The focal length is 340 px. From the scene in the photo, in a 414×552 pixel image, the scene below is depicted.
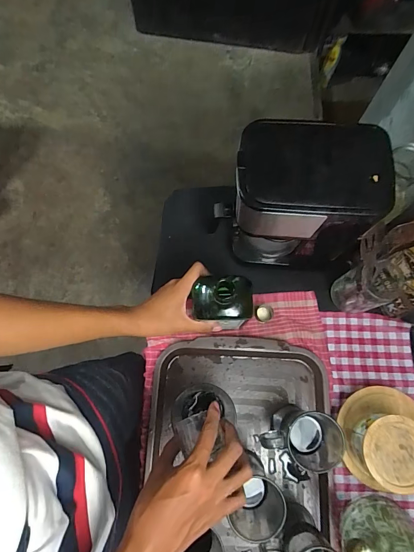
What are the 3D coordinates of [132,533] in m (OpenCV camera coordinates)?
(-0.069, 0.241, 0.315)

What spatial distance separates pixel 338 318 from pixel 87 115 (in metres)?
1.566

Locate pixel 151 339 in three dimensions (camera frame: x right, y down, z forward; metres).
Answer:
(-0.104, 0.119, 0.629)

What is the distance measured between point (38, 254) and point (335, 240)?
1242 mm

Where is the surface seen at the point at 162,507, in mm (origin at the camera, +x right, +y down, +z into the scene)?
(-43, 223, 325)

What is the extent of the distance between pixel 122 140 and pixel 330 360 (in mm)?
1451

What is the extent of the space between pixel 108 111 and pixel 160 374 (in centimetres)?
150.8

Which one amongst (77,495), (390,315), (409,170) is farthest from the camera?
(390,315)

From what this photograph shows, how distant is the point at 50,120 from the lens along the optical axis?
1.628 metres

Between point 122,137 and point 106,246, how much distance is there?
1.916 ft

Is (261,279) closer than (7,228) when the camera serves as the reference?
Yes

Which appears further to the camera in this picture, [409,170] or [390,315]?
[390,315]

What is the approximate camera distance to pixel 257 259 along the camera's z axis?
0.632 metres

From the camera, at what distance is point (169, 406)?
57.8 centimetres

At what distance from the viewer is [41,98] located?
161.7cm

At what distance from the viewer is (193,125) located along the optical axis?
1672 millimetres

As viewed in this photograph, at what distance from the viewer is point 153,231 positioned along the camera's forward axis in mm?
1445

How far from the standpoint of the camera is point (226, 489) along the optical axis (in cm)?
35.0

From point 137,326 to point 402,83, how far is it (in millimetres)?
753

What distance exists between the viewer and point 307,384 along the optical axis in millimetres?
604

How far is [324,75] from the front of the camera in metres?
2.039

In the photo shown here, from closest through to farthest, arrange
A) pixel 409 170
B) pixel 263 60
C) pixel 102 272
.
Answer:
1. pixel 409 170
2. pixel 102 272
3. pixel 263 60

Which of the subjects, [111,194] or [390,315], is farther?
[111,194]
